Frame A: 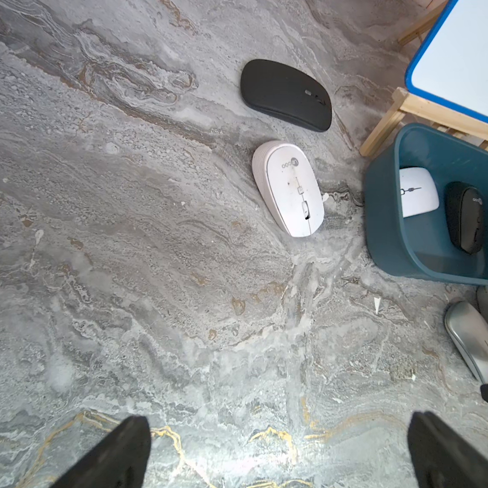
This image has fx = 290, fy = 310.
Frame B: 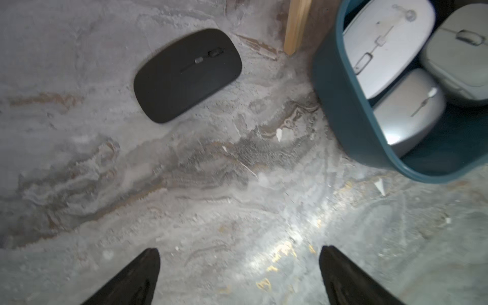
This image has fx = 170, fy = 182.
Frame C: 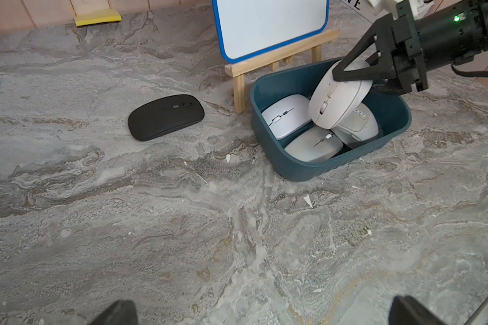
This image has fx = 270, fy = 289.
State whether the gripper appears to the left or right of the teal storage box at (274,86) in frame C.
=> left
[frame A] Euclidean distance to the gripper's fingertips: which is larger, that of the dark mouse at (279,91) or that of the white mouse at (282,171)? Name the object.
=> the dark mouse
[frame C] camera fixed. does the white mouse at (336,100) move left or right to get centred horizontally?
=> left
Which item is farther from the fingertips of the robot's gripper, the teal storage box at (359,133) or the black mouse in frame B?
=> the black mouse
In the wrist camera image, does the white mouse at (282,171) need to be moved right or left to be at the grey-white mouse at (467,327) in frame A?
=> right
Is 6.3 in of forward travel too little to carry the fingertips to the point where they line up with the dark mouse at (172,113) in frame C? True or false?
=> true
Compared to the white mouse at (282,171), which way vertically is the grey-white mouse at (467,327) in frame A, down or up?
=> down
